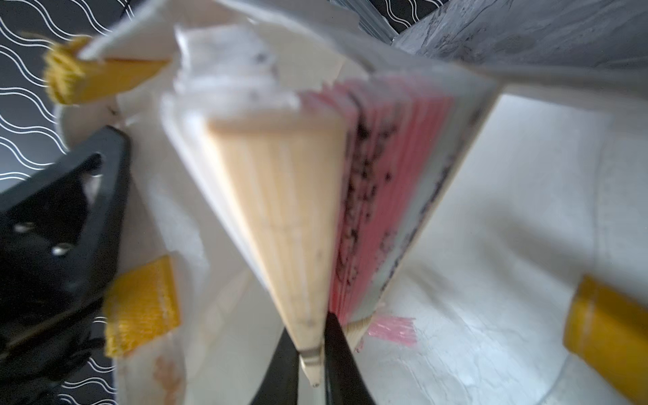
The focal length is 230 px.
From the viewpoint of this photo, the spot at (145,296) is 13.4 centimeters away.
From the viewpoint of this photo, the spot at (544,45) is 21.4 centimeters away.
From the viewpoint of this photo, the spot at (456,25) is 34.5 centimeters away.
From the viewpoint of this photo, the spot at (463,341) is 16.6 centimeters away.
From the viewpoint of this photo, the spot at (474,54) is 28.7 centimeters away.
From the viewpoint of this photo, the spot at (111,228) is 13.3 centimeters away.
